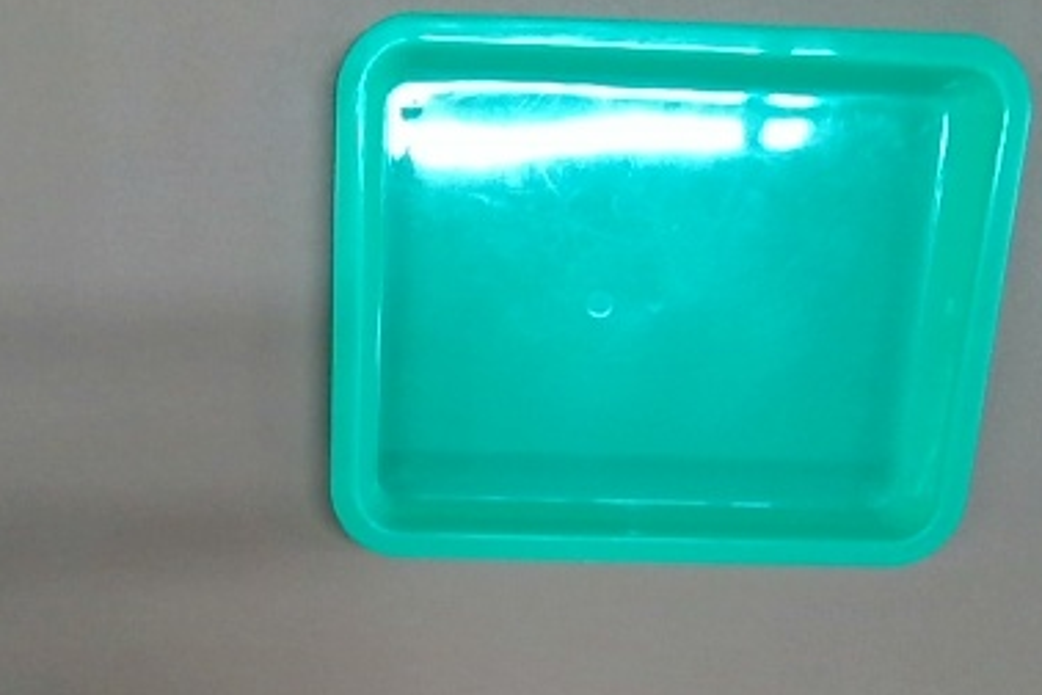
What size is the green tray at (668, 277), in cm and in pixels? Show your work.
Real size ~ 33.0 cm
Edges: (335, 283), (1000, 300)
Apparent size = sqrt((1000 - 335)**2 + (300 - 283)**2) = 665 px
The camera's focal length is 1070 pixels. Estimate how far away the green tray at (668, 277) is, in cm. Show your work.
Depth = focal length * real size / apparent size = 1070 * 33.0 / 665 = 53.1 cm
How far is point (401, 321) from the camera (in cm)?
54.9
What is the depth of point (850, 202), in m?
0.538
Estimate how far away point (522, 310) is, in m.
0.549
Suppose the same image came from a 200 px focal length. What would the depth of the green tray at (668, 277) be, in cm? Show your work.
Depth = focal length * real size / apparent size = 200 * 33.0 / 665 = 9.9 cm
